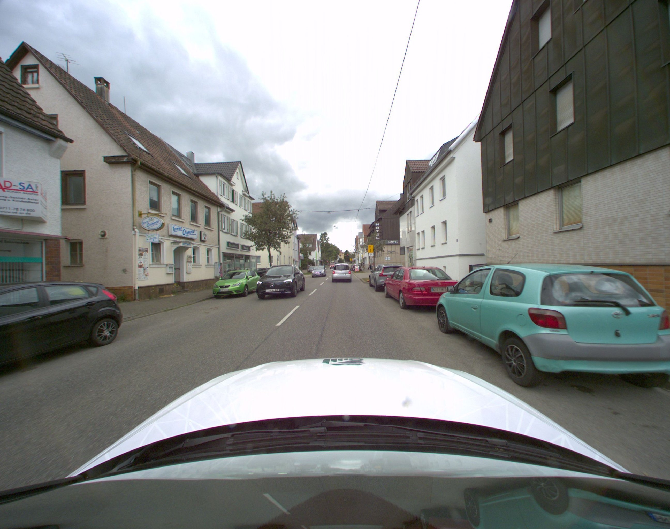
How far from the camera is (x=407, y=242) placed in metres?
24.2

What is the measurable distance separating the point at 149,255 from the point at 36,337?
9.25 metres

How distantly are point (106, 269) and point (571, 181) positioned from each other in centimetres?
1769

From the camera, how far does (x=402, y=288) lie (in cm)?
819

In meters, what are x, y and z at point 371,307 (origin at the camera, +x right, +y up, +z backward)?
(1.09, -1.53, -8.68)

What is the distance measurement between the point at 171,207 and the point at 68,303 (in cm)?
1090

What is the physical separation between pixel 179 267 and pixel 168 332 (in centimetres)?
1016

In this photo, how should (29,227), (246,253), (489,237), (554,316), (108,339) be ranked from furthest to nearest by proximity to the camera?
1. (246,253)
2. (489,237)
3. (29,227)
4. (108,339)
5. (554,316)

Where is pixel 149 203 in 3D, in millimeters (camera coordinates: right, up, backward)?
(-9491, 2934, -12488)

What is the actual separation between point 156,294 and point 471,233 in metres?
16.7

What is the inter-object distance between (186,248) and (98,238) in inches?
159

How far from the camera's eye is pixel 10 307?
466 centimetres

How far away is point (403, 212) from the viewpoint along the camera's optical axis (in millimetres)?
25582

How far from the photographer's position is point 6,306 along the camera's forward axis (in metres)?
4.68

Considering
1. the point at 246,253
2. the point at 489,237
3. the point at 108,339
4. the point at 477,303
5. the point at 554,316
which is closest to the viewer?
the point at 554,316

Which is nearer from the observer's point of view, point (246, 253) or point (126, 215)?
point (126, 215)

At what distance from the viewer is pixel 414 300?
7.47 meters

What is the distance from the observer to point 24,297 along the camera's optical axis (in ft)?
14.7

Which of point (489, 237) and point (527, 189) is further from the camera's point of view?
point (489, 237)

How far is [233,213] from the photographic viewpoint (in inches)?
876

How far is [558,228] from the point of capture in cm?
745

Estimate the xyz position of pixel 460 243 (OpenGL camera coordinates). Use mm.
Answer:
(6568, 1027, -13652)

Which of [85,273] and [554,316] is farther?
[85,273]
